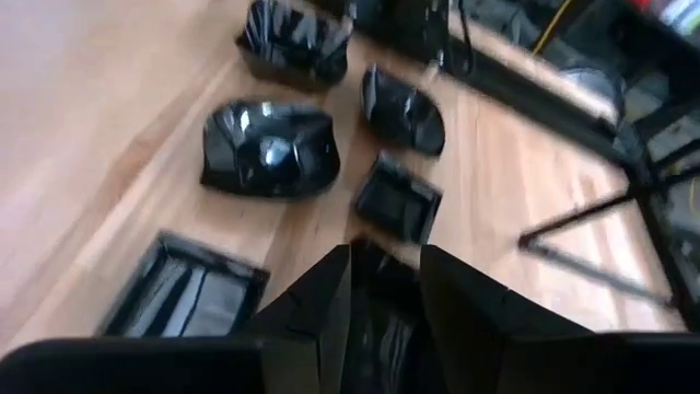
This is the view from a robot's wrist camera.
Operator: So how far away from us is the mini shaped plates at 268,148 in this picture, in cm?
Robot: Around 22.7cm.
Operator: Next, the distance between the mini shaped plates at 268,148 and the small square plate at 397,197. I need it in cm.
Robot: About 10.2cm apart.
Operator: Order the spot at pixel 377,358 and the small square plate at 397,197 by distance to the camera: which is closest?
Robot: The spot at pixel 377,358 sits closer.
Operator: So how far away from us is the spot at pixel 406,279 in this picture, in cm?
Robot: About 21.0cm.
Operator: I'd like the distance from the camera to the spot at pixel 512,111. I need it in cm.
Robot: The camera is 43.8cm from the spot at pixel 512,111.
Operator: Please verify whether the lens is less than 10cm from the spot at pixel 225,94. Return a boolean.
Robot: False
